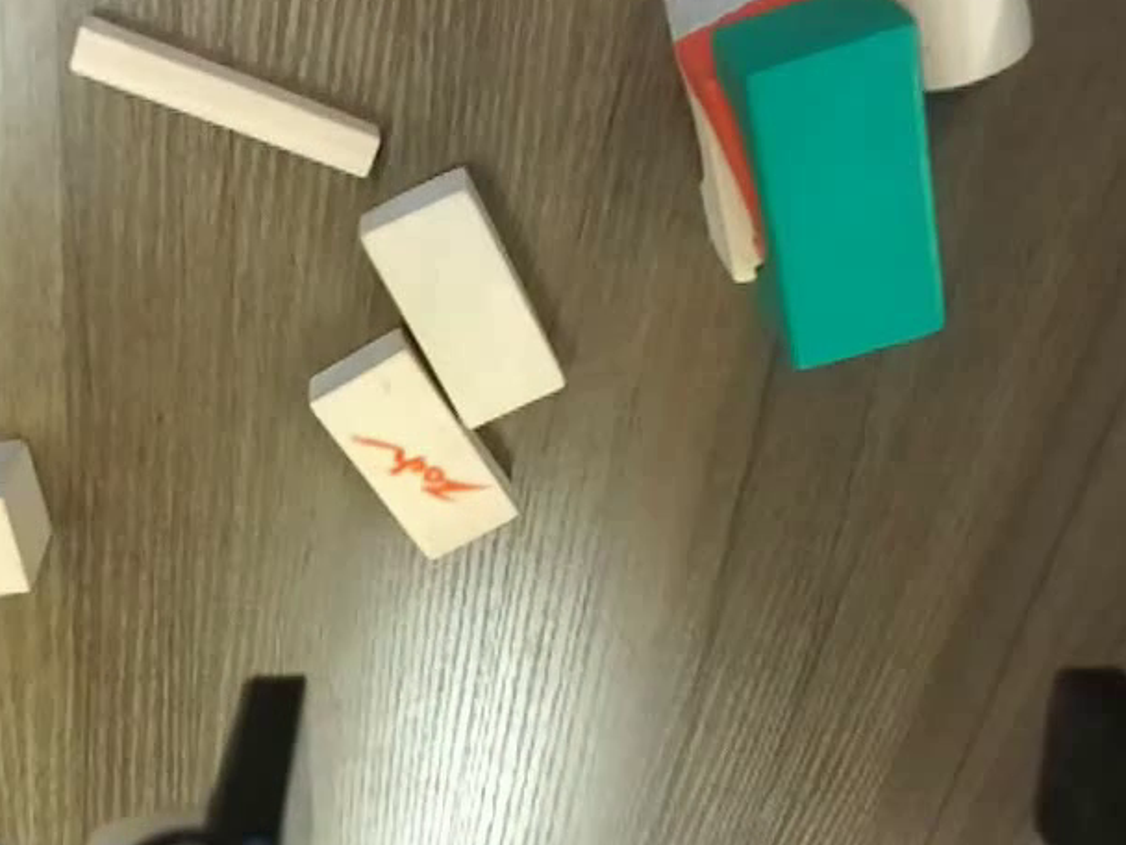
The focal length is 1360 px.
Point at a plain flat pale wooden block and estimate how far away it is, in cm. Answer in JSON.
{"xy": [463, 302], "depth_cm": 33.6}
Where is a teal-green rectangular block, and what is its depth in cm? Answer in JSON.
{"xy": [854, 195], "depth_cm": 24.6}
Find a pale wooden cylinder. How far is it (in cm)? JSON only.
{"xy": [956, 2], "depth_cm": 28.7}
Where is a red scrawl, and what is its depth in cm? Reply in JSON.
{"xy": [404, 462], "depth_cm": 36.3}
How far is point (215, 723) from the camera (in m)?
0.43
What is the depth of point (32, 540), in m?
0.36
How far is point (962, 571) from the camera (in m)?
0.42
